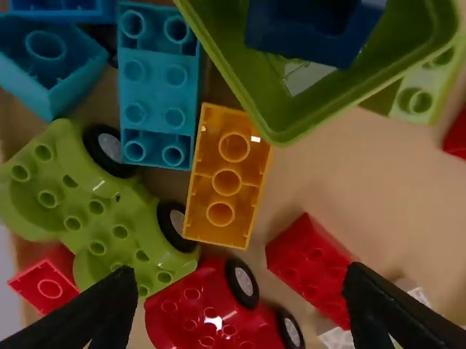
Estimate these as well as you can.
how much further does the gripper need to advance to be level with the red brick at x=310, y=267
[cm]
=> 4.3
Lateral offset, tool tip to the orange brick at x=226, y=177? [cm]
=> 0.6 left
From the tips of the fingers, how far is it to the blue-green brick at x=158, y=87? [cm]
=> 8.1
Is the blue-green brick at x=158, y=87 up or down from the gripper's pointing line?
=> up
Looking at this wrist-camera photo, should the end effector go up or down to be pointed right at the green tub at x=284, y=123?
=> up
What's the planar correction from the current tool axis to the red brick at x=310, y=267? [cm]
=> 3.7 right and 3.6 down
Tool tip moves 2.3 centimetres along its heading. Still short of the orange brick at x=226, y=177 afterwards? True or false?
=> True
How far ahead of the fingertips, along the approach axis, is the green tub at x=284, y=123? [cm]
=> 2.8
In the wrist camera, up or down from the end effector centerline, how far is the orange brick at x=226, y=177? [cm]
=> 1.4 up
